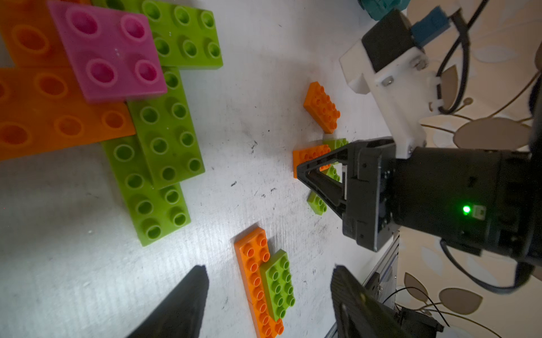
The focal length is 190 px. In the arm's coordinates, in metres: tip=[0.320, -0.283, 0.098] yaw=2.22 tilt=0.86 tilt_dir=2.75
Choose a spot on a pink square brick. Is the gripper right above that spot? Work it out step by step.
Pink square brick: pixel (107, 52)
Spot straight below the gripper: (198, 230)
Offset right in the picture: about -0.054 m
Offset up in the picture: about 0.095 m
Picture right, in the arm's axes = (cos(yaw), sin(yaw)) = (cos(2.22), sin(2.22)) = (-0.605, 0.797)
Picture up, in the arm's axes = (-sin(yaw), cos(yaw)) = (-0.797, -0.605)
Move = offset right * picture right + offset up * picture up = -0.054 * (-0.605, 0.797) + 0.095 * (-0.797, -0.605) = (-0.043, -0.101) m
New position = tip + move = (0.320, -0.283) + (-0.043, -0.101) = (0.277, -0.384) m
Length of the move = sqrt((-0.043)^2 + (-0.101)^2) = 0.110 m
Lined up (within 0.02 m)? 0.110 >= 0.02, so no
